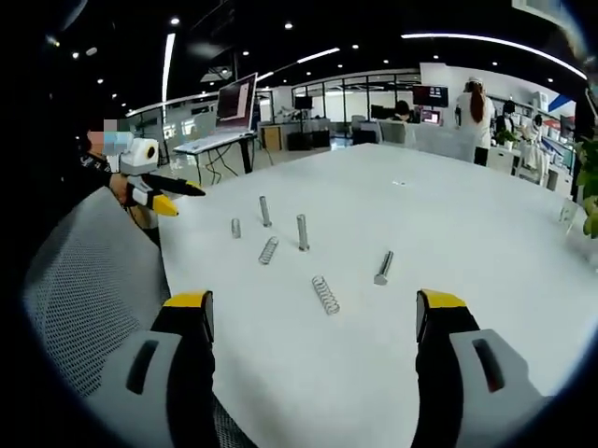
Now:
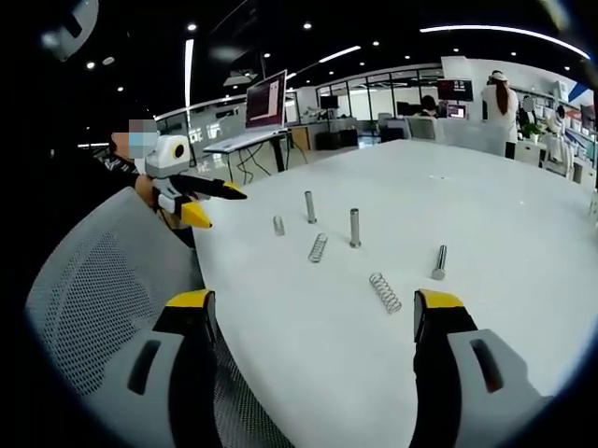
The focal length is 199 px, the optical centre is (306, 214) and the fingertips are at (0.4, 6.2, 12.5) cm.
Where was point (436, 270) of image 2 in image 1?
[378, 275]
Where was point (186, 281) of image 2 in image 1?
[154, 279]
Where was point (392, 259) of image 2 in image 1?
[339, 263]
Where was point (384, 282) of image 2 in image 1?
[325, 284]
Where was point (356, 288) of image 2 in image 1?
[300, 290]
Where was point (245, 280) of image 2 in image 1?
[202, 278]
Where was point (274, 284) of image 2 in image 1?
[226, 283]
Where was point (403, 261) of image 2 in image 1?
[347, 265]
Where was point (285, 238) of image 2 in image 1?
[240, 240]
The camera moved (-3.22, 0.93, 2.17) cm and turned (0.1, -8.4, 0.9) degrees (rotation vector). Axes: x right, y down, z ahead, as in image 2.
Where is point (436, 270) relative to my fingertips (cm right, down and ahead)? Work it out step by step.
In image 1: (378, 275)
Lens distortion: too large to triangulate
Depth by eye ≈ 20.4 cm
Right of the camera ≈ 16.5 cm
Down from the camera ≈ 7.0 cm
From the fingertips = (right, down, depth) - fingertips = (16.5, 7.0, 20.4) - (0.4, 6.2, 12.5) = (16.1, 0.8, 7.9) cm
Between the fingers? no
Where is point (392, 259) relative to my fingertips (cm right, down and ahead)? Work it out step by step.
In image 1: (339, 263)
Lens distortion: too large to triangulate
Depth by eye ≈ 25.9 cm
Right of the camera ≈ 12.3 cm
Down from the camera ≈ 6.4 cm
From the fingertips = (right, down, depth) - fingertips = (12.3, 6.4, 25.9) - (0.4, 6.2, 12.5) = (11.9, 0.2, 13.4) cm
Between the fingers? no
